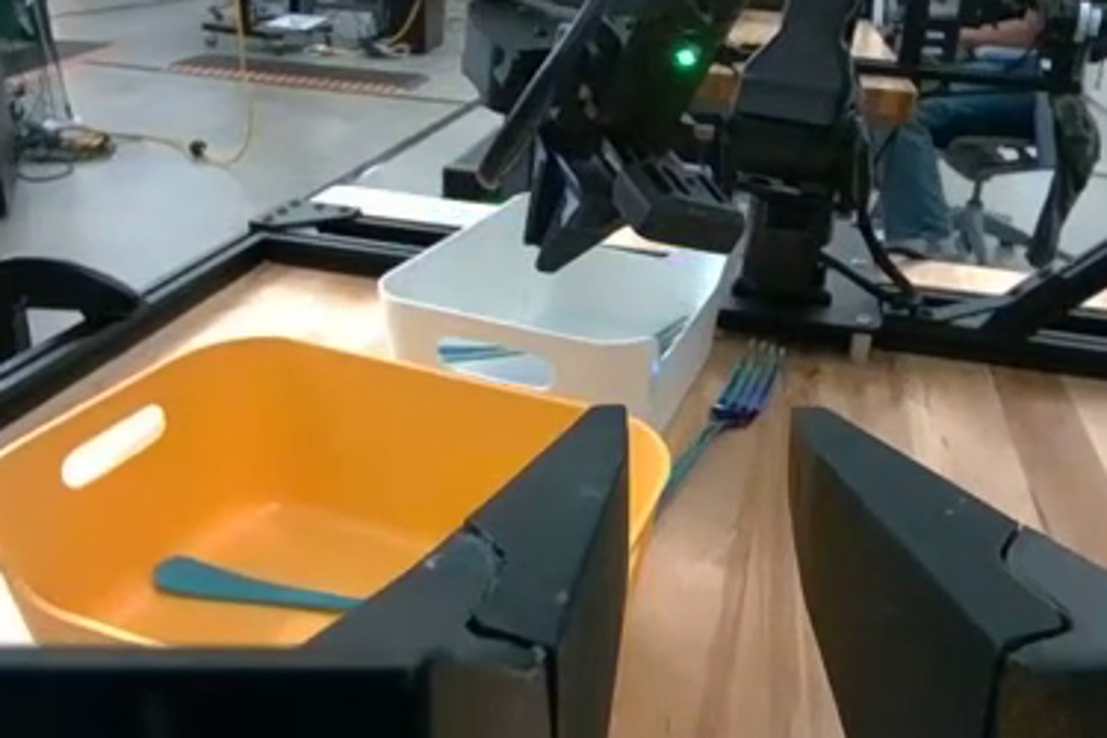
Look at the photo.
> To spot the orange bin seen at x=287, y=459 near the beginning of an edge-to-edge sweep of the photo, should the sweep begin at the right or left edge? Return JSON.
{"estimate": "left"}
> If an object at the centre and the orange bin seen at x=287, y=459 were listed from right to left, would the orange bin seen at x=287, y=459 be listed before or after the centre object? Return JSON.
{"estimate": "after"}
> To move the sharp blue handle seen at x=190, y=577 farther from the frame's centre, would a left or right pan of the camera help? Return JSON.
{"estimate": "right"}
